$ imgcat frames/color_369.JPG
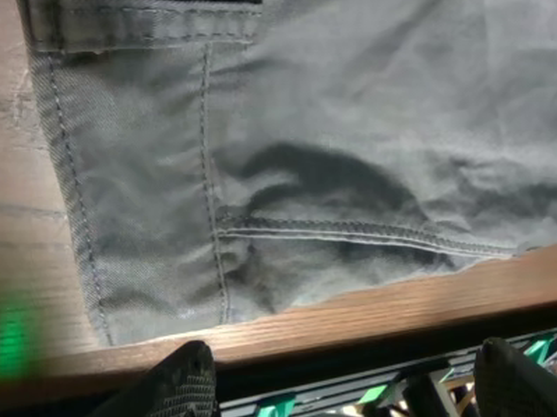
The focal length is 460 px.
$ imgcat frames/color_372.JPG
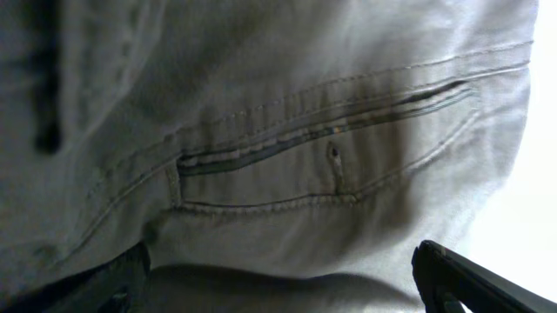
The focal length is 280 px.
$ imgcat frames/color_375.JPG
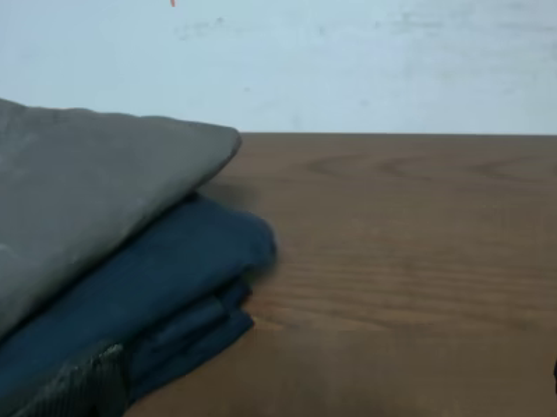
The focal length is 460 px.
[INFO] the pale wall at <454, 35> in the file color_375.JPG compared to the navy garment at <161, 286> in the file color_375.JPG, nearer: the navy garment
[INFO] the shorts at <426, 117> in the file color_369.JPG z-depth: 6 inches
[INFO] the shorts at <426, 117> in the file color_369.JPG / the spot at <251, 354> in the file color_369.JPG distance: 7 inches
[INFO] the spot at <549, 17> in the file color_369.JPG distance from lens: 5 inches
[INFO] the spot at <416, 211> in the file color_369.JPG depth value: 6 inches
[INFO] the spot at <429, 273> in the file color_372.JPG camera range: 3 inches
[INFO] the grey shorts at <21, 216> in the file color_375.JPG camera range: 11 inches
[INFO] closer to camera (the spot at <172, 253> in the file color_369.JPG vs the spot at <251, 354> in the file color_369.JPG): the spot at <172, 253> in the file color_369.JPG
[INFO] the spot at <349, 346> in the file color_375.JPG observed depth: 12 inches
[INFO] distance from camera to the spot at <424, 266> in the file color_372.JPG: 3 inches
